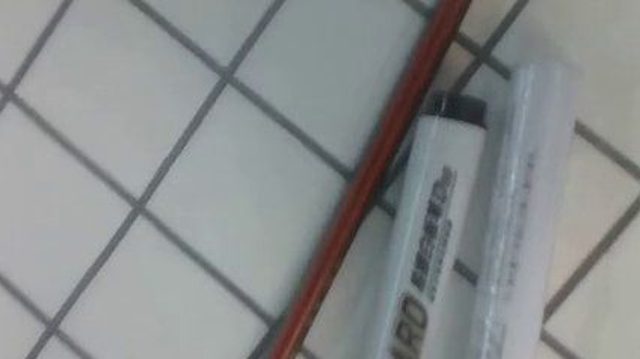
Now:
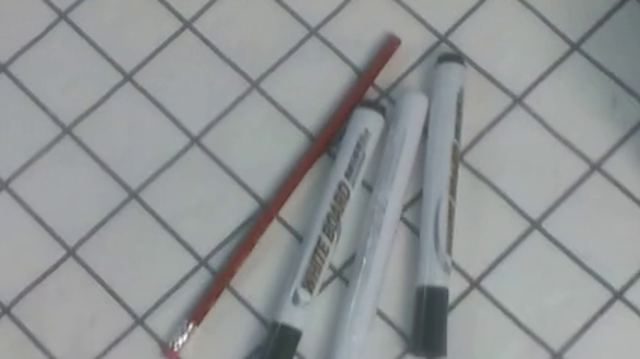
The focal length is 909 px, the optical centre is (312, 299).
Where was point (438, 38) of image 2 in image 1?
out of view
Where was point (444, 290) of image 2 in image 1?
out of view
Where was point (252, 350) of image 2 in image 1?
out of view
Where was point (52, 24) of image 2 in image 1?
out of view
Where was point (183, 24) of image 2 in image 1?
out of view
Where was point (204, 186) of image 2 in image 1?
[165, 301]
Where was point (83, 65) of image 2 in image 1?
out of view
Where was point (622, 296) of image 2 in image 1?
out of view
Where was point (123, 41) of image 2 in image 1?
out of view
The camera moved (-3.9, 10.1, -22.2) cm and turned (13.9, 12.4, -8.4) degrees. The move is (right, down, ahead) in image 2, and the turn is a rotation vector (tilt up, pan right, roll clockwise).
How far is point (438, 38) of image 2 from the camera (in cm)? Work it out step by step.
In image 1: out of view, so can't triangulate
Depth by eye ≈ 44.5 cm
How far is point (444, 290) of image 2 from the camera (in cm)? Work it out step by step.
In image 1: out of view, so can't triangulate
Depth by eye ≈ 41.0 cm
